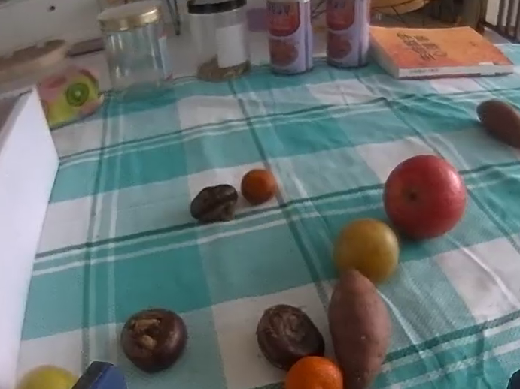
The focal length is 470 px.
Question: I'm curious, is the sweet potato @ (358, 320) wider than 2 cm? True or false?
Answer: True.

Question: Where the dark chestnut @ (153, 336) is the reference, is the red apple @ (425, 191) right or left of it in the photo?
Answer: Right.

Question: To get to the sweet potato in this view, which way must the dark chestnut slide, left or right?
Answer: Right.

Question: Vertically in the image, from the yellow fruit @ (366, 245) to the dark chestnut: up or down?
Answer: Down.

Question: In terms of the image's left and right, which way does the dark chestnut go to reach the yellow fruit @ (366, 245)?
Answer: Right.

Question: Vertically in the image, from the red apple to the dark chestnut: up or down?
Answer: Down.

